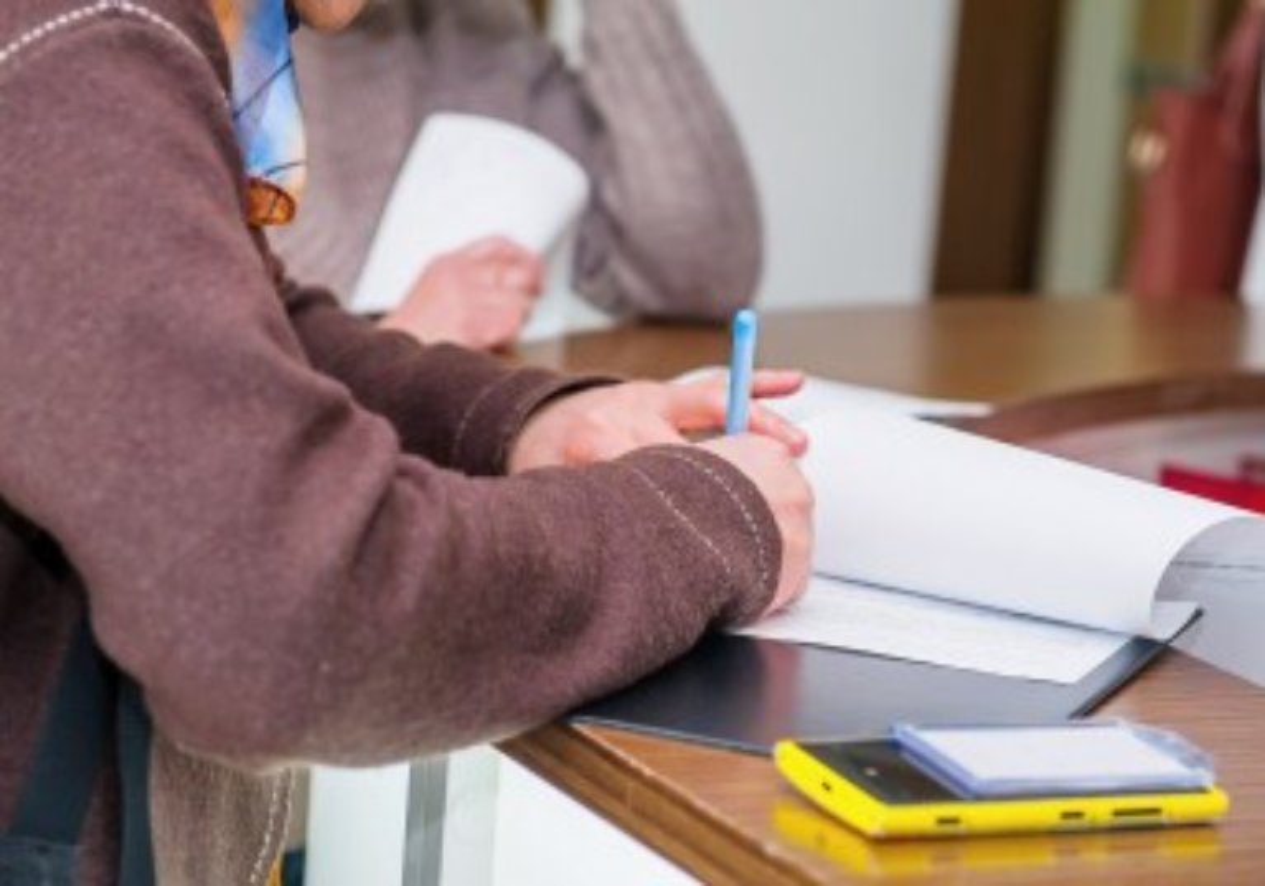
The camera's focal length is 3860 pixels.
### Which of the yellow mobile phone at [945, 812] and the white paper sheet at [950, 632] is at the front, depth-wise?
yellow mobile phone

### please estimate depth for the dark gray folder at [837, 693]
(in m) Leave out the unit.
1.42

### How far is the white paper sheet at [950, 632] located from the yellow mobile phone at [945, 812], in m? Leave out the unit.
0.24

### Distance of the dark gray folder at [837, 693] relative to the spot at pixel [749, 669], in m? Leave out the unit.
0.04

